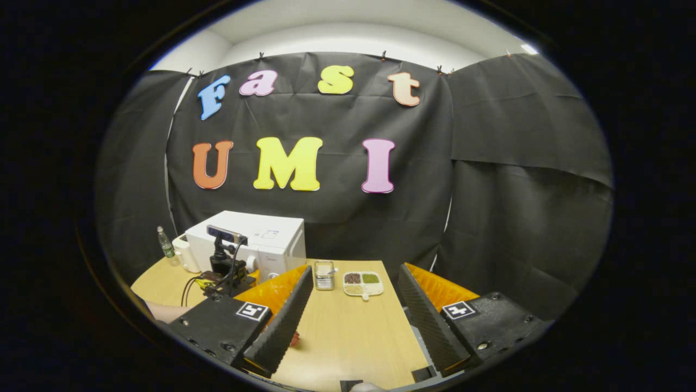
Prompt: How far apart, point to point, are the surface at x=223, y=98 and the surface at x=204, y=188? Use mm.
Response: 643

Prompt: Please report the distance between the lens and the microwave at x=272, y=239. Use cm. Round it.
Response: 49

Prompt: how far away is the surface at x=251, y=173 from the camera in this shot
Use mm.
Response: 787

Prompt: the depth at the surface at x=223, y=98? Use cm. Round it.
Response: 66

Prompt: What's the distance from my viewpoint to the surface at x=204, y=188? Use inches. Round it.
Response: 30

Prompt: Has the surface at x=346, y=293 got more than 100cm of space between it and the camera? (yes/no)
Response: no

